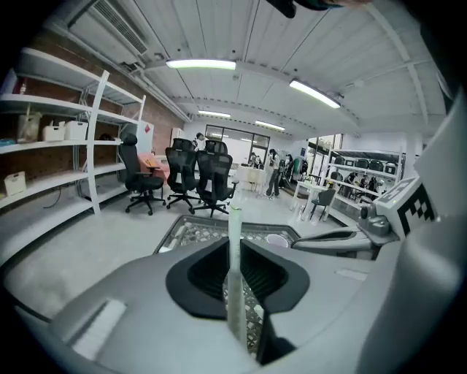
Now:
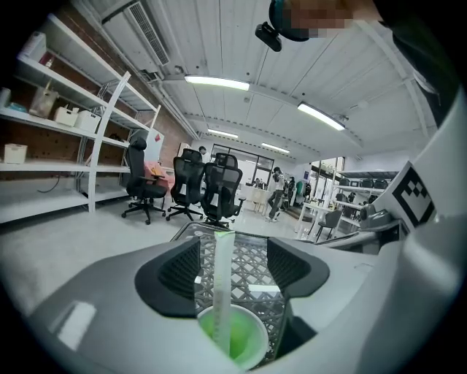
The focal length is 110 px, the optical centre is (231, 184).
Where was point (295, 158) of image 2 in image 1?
[292, 134]
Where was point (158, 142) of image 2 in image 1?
[149, 133]
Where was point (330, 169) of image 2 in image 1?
[328, 145]
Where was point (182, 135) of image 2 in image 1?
[172, 120]
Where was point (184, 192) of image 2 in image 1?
[179, 181]
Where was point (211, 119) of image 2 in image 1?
[201, 100]
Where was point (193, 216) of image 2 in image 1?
[191, 201]
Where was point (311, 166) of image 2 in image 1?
[308, 143]
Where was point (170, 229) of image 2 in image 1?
[172, 217]
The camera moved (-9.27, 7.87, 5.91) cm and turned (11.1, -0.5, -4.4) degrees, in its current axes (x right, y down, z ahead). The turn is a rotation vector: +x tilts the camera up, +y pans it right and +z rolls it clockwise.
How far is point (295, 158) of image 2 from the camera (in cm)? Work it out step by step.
Match in image 1: (292, 134)
Lens distortion: too large to triangulate
Estimated depth ≈ 452.0 cm
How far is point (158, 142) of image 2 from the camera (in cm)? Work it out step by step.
Match in image 1: (149, 133)
Lens distortion: too large to triangulate
Estimated depth ≈ 218.0 cm
